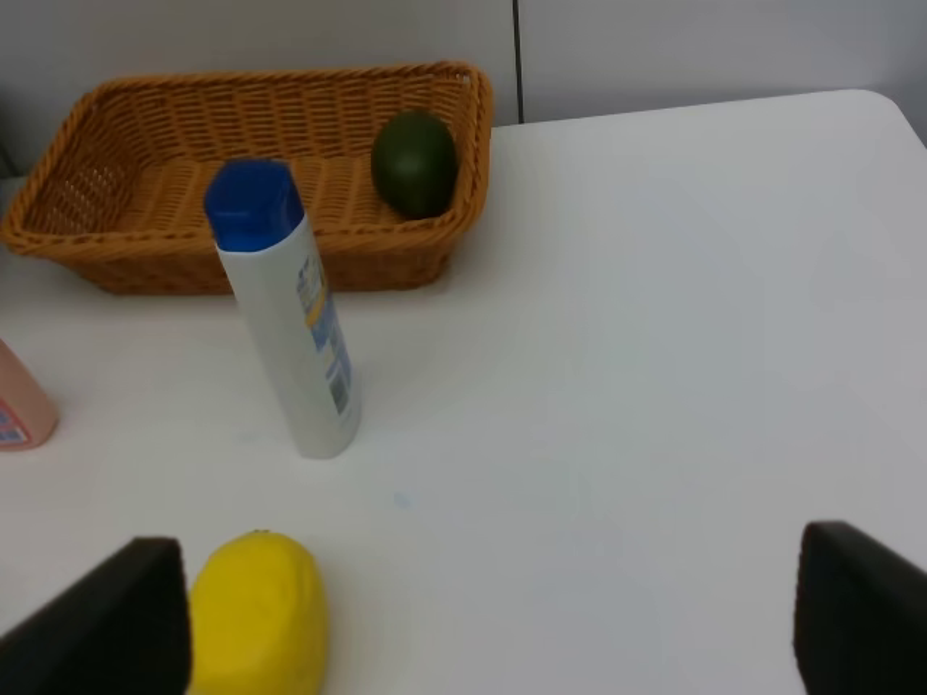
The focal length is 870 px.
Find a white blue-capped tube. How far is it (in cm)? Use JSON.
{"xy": [297, 326], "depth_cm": 39.9}
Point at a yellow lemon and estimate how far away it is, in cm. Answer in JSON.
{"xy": [258, 616], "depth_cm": 35.6}
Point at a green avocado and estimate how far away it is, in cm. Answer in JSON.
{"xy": [416, 162], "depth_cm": 55.8}
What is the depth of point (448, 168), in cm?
56.8
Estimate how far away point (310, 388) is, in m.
0.429
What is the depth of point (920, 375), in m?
0.469
